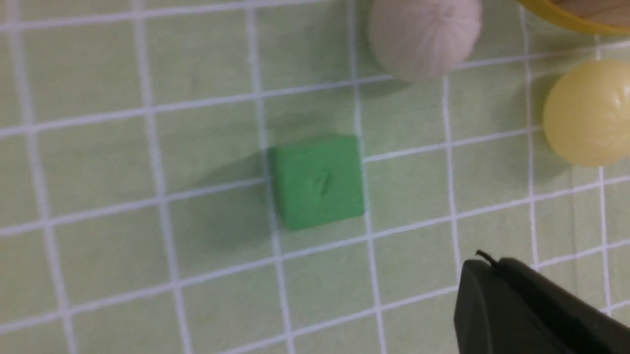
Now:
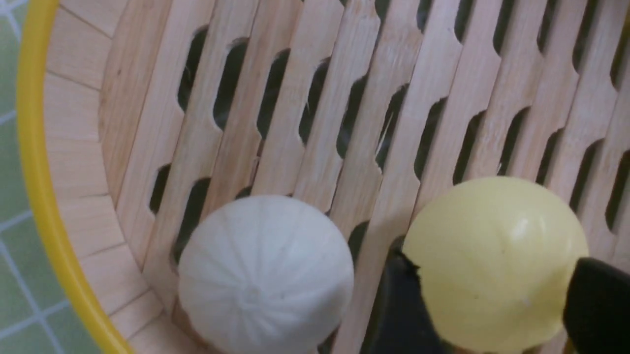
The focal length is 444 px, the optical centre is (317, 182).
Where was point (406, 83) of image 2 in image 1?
out of view
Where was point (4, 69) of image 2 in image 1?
out of view
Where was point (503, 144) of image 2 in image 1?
out of view
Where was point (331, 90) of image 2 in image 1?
out of view
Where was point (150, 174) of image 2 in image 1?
out of view
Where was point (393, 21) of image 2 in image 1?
out of view
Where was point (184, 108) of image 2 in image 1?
out of view
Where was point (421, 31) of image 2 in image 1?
out of view
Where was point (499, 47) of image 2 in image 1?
out of view
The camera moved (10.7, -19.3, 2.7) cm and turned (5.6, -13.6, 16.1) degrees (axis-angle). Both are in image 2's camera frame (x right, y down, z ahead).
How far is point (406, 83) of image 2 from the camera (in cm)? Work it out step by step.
Match in image 1: out of view, so can't triangulate
Estimated depth ≈ 15.2 cm
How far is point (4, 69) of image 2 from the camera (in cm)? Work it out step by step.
Match in image 1: out of view, so can't triangulate
Estimated depth ≈ 17.7 cm
